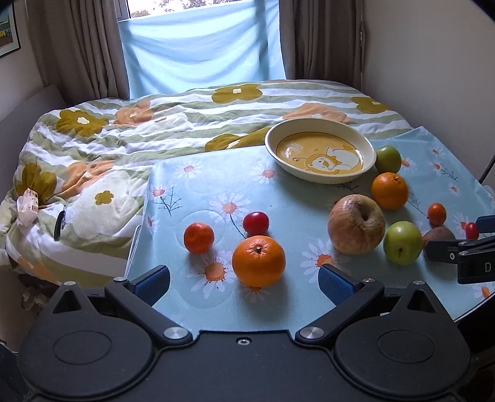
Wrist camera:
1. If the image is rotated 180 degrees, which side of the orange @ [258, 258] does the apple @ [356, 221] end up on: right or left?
Left
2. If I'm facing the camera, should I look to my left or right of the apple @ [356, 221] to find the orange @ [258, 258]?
Right
